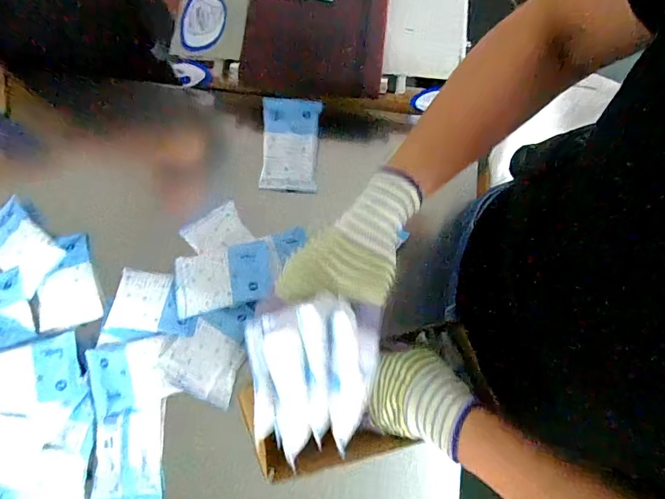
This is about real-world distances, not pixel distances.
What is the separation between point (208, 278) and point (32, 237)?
284mm

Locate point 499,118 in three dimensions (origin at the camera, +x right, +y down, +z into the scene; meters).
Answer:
(0.142, -0.111, 0.353)

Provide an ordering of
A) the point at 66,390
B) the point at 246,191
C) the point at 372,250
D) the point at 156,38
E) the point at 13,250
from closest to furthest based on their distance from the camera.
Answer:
1. the point at 372,250
2. the point at 66,390
3. the point at 13,250
4. the point at 156,38
5. the point at 246,191

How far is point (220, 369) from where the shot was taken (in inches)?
21.56

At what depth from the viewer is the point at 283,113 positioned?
633 millimetres

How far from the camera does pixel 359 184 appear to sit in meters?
0.821

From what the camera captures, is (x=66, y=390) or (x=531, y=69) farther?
(x=66, y=390)

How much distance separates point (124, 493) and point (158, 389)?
134 mm

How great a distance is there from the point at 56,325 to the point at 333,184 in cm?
51.7

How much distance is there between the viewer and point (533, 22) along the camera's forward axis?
30.3cm

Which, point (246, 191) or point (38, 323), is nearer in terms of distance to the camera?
point (38, 323)

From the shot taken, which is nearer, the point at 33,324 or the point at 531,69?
the point at 531,69

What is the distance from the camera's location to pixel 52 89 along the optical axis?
75.5 centimetres

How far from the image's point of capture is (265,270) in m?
0.575

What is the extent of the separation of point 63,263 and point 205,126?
0.460 meters

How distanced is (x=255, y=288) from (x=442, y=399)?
0.935 feet

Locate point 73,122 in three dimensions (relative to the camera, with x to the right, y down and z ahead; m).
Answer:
(-0.508, -0.250, 0.816)

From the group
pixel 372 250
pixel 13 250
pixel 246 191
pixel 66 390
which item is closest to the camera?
pixel 372 250

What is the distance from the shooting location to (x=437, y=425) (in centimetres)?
37.0

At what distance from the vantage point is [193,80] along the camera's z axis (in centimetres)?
68.2

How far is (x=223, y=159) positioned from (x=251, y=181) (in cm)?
8.8

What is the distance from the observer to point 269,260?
58.0 centimetres

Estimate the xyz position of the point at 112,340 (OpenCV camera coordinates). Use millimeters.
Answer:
(-311, 129, 588)
